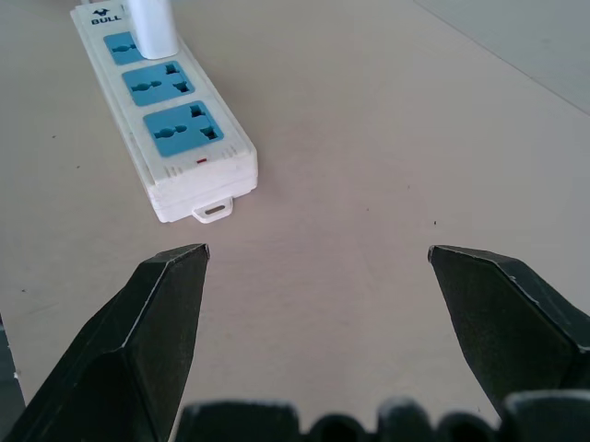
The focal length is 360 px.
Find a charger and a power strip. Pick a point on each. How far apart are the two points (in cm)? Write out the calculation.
Charger: at (149, 25), depth ~ 20.5 cm
Power strip: at (171, 119), depth ~ 19.2 cm
Gap in the image plane ~ 6.0 cm
Depth gap = 20.5 - 19.2 = 1.3 cm
Straight-line distance = sqrt(gap in the image plane**2 + depth gap**2) = sqrt(6.0**2 + 1.3**2) = 6.1 cm
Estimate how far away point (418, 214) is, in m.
0.218
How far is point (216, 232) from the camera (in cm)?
20.2
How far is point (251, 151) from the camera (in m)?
0.186
